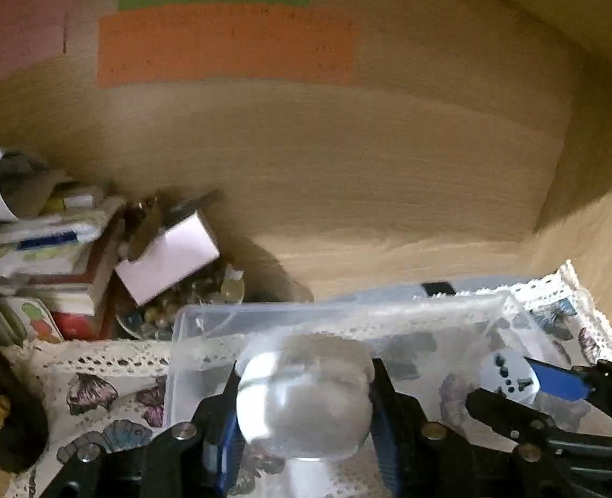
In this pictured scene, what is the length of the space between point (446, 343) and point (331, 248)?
149 millimetres

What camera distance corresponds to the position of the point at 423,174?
31.5cm

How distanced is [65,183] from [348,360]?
251 mm

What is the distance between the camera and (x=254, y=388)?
90 mm

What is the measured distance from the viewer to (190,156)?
0.824 feet

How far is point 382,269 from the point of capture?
370 mm

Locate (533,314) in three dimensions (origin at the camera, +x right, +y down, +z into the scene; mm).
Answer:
(273, 71, 322)

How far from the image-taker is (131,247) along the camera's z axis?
0.618ft

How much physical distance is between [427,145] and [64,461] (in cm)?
39.8

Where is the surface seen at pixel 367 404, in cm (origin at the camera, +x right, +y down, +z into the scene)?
(1.8, 4.5, 8.7)

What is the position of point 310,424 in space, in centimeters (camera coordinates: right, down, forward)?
(0.1, 4.8, 8.1)

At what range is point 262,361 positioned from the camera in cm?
9.8

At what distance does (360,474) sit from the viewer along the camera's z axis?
17.2 cm

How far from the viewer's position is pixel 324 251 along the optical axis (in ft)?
1.103

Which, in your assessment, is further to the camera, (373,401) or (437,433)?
(373,401)

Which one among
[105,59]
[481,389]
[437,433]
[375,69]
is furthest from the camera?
[375,69]

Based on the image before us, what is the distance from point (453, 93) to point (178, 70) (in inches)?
9.63

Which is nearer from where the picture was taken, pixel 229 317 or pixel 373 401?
pixel 373 401

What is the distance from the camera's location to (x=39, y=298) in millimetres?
154

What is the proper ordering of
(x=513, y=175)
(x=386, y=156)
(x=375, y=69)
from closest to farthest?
(x=375, y=69) → (x=386, y=156) → (x=513, y=175)

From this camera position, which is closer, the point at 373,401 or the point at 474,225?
the point at 373,401

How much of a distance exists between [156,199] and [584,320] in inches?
19.03

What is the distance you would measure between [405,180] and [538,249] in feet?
0.846
